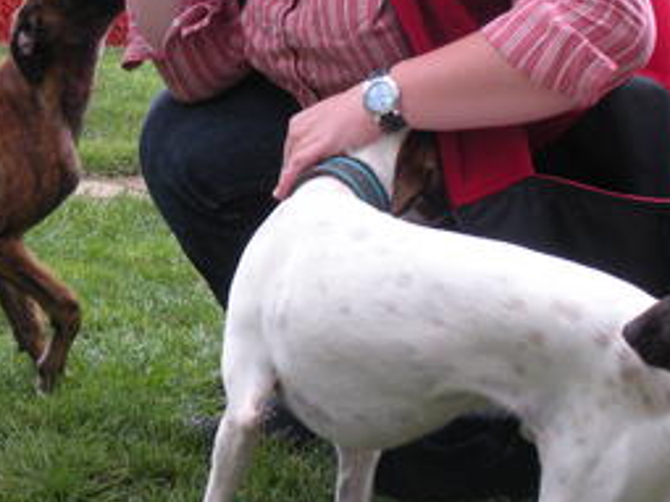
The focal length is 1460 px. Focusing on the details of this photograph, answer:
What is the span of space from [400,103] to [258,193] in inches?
29.9

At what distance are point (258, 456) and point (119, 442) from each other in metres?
0.33

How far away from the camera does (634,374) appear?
6.99 feet

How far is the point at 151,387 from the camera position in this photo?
12.6ft

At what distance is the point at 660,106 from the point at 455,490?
34.1 inches

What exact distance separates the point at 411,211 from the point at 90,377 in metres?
1.46

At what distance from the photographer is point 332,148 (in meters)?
2.48

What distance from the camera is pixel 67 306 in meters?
3.65

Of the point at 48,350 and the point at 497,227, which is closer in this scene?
the point at 497,227

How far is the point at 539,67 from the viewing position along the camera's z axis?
2360 mm

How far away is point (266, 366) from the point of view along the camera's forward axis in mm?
2465

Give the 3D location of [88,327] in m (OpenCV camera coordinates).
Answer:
(-0.73, 0.22, 4.28)

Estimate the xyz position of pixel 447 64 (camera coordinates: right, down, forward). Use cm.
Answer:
(19, -31, 240)

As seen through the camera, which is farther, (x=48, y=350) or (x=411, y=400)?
(x=48, y=350)

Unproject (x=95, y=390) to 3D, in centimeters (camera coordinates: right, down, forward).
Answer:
(-61, 35, 370)

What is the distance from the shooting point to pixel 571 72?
7.76 ft

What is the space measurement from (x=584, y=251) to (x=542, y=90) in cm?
38

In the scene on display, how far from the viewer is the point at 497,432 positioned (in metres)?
2.68

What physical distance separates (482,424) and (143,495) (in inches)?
34.1

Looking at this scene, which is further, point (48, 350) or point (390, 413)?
point (48, 350)

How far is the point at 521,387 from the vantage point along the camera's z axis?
221 cm
